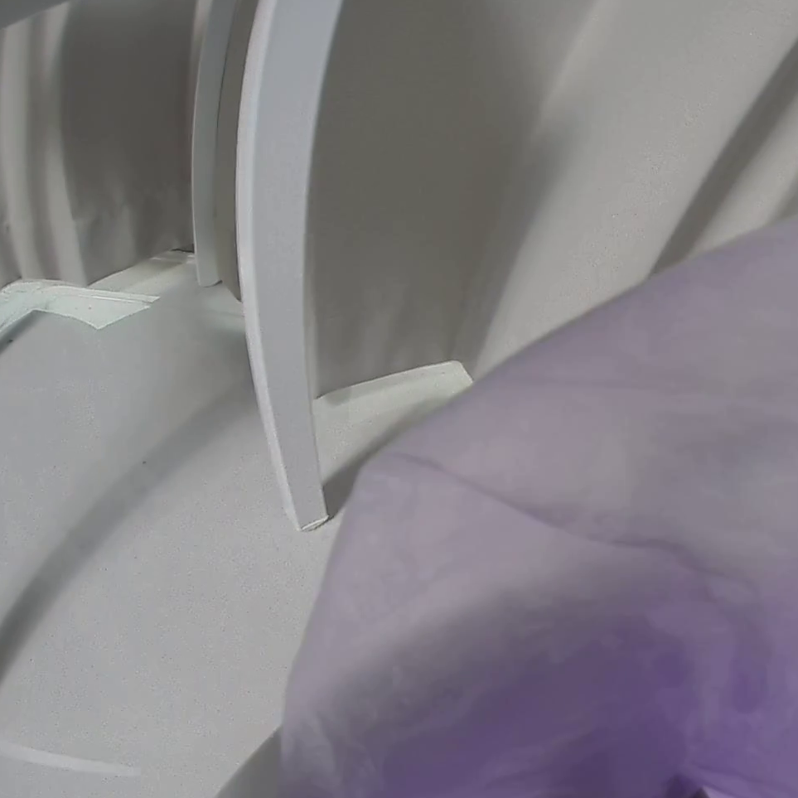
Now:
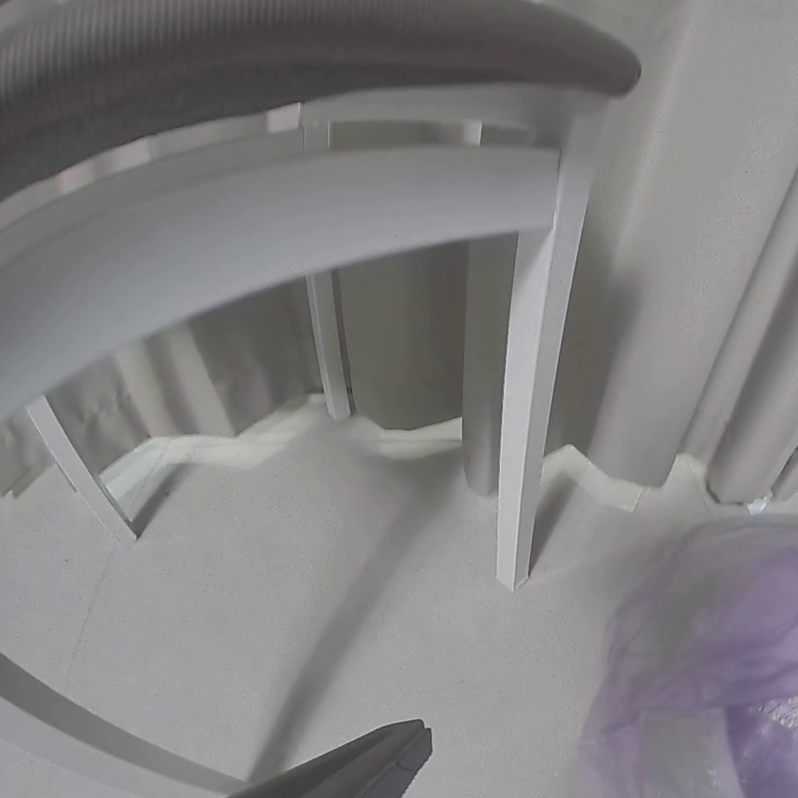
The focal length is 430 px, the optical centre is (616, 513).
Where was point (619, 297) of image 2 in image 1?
[542, 153]
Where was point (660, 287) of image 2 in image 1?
[597, 141]
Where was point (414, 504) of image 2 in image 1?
[234, 392]
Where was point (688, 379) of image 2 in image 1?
[612, 283]
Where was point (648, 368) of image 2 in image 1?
[561, 259]
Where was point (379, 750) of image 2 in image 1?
on the gripper
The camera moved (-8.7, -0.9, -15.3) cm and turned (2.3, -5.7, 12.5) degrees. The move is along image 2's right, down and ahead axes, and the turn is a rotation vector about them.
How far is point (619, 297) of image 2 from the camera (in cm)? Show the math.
In image 1: (542, 153)
Lens distortion: too large to triangulate
Estimated depth ≈ 42.9 cm
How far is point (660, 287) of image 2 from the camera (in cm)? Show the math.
In image 1: (597, 141)
Lens distortion: too large to triangulate
Estimated depth ≈ 40.3 cm
